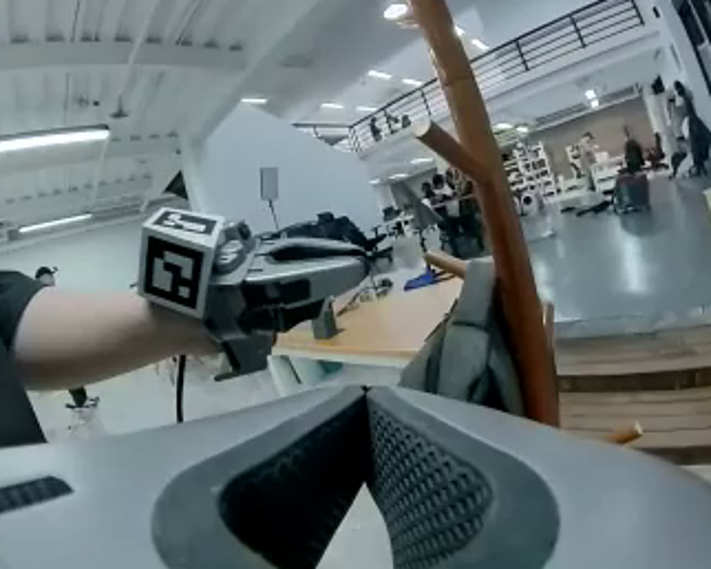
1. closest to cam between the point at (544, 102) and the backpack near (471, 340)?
The backpack near (471, 340).
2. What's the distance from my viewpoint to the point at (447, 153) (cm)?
Approximately 23.3 cm.
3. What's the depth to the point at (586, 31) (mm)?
Approximately 4070 mm.
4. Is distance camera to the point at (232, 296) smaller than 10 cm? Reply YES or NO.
NO.
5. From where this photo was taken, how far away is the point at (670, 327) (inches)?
Approximately 48.3 in.
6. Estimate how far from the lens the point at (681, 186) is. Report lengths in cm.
Approximately 319.2 cm.
